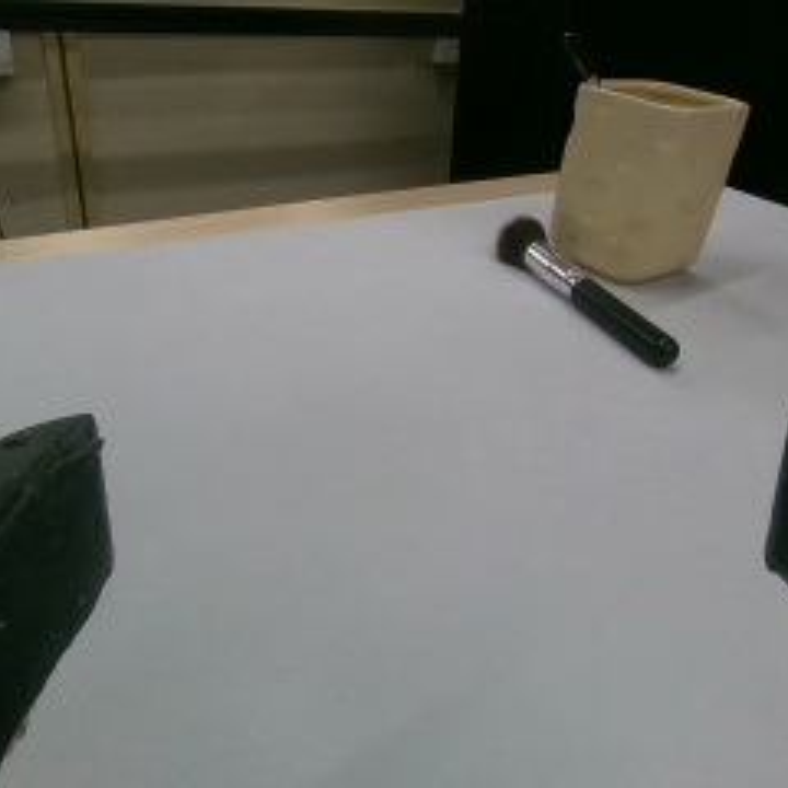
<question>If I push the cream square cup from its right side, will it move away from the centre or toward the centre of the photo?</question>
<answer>toward the centre</answer>
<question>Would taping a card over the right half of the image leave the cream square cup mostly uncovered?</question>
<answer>no</answer>
